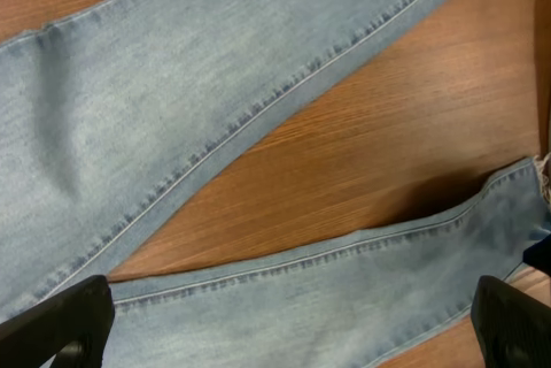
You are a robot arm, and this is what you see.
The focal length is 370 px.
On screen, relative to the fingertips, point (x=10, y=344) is lower.
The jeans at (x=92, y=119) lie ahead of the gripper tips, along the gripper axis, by 0.245 metres.
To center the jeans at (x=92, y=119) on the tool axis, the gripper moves 0.183 metres to the left and 0.040 metres down.
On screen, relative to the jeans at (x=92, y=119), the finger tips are lower.
